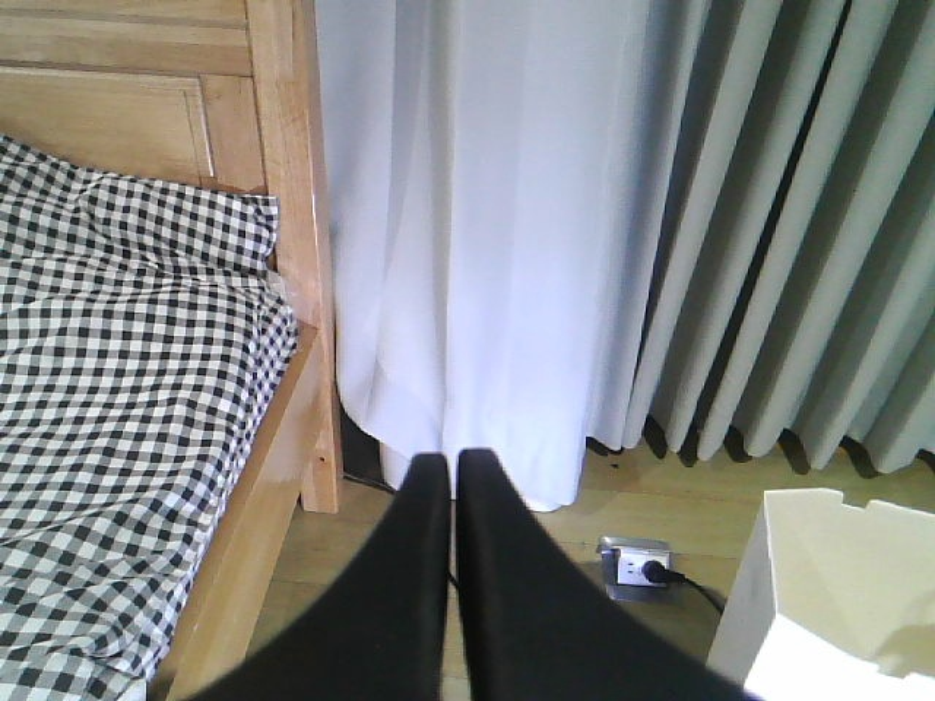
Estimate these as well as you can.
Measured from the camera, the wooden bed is 87cm away.
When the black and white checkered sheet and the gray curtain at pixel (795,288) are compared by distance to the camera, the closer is the black and white checkered sheet.
